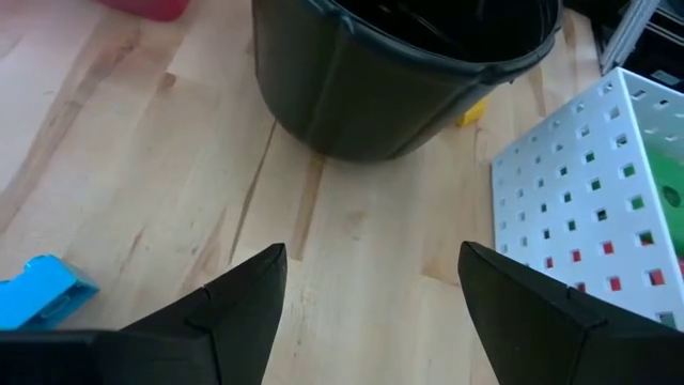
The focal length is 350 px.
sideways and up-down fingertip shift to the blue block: left: 14.5 cm / down: 3.9 cm
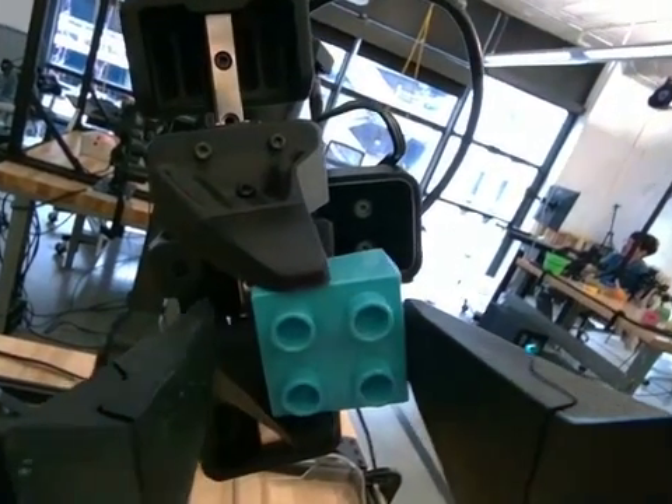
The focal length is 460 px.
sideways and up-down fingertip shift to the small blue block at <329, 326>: right: 0.1 cm / up: 0.8 cm
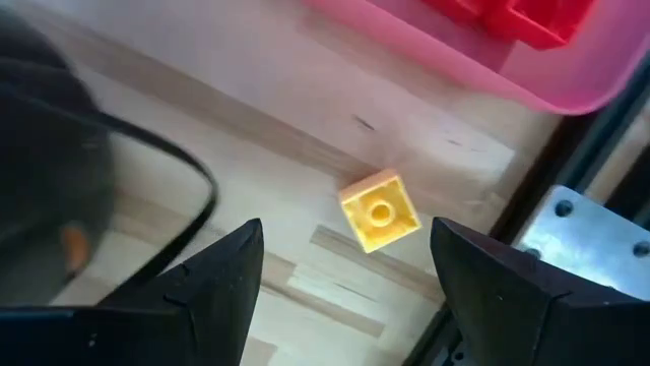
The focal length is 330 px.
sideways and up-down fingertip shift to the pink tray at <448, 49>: right: 3.1 cm / up: 5.8 cm
